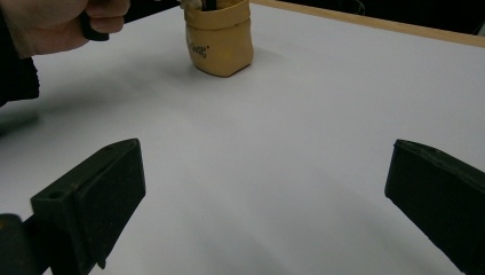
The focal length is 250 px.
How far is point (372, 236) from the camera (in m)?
0.15
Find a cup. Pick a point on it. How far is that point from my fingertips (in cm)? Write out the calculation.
Where the fingertips would meet: at (261, 151), depth ≈ 11.2 cm
Cup: at (221, 39), depth ≈ 27.1 cm
Forward = object depth - fingertip depth = 27.1 - 11.2 = 15.9 cm
Right of the fingertips ≈ -3.1 cm
Down from the fingertips ≈ -11.3 cm
Total distance = √(forward² + right² + down²) = √(15.9² + (-3.1)² + (-11.3)²) = 19.8 cm
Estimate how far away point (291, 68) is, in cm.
30.3
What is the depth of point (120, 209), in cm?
7.3
